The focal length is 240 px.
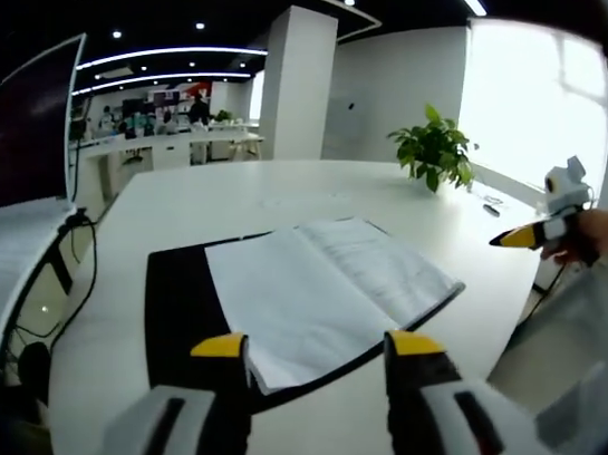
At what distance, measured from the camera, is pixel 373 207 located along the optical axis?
2.198ft

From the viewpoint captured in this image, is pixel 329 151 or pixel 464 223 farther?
pixel 329 151

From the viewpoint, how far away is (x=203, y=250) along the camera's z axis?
15.67 inches

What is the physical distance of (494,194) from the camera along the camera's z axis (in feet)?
4.099

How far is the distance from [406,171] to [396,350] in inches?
57.45

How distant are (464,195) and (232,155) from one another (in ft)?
15.047

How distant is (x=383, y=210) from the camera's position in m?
0.662

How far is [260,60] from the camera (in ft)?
17.673

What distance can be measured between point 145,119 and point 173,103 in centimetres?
94.9

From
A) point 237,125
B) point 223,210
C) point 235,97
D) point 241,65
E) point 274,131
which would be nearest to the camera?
point 223,210

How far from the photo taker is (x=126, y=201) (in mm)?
576

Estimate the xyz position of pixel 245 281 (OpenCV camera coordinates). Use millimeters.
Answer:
(-86, 80, 334)

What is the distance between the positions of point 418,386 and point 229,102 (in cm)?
753.5

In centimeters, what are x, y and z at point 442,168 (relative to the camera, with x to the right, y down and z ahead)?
(55.8, -23.9, 81.3)

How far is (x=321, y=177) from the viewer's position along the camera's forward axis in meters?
0.926

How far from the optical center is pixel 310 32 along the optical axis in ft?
7.459

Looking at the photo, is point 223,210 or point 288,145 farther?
point 288,145

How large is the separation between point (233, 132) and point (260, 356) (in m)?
3.165

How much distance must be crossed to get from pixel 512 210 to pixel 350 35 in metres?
3.786

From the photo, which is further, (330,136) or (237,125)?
(237,125)

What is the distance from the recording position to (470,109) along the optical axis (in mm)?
1855

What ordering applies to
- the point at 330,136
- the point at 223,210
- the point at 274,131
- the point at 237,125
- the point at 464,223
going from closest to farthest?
the point at 223,210 < the point at 464,223 < the point at 274,131 < the point at 330,136 < the point at 237,125

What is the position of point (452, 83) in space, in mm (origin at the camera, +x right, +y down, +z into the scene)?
(1682, -1679, 1920)
